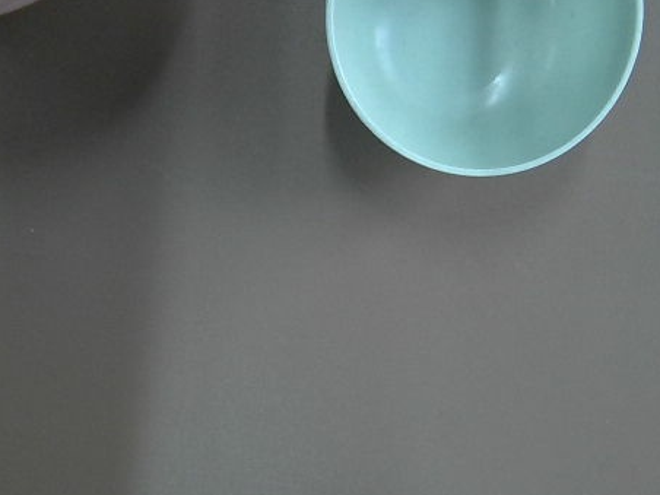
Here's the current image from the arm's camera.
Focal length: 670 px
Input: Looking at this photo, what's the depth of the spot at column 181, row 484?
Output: Measured from the camera, the spot at column 181, row 484 is 36.7 centimetres away.
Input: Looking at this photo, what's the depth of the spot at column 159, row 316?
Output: Measured from the camera, the spot at column 159, row 316 is 35.6 centimetres away.
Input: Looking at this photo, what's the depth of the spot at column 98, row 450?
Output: Measured from the camera, the spot at column 98, row 450 is 36.2 centimetres away.
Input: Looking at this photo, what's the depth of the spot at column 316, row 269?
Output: Measured from the camera, the spot at column 316, row 269 is 35.7 centimetres away.
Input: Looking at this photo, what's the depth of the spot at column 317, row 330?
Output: Measured from the camera, the spot at column 317, row 330 is 36.1 centimetres away.
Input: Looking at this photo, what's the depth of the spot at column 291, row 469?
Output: Measured from the camera, the spot at column 291, row 469 is 36.9 centimetres away.
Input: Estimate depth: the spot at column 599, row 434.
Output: In this image, the depth of the spot at column 599, row 434 is roughly 37.5 centimetres.
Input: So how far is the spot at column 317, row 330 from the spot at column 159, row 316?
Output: The actual distance between the spot at column 317, row 330 and the spot at column 159, row 316 is close to 8.4 centimetres.
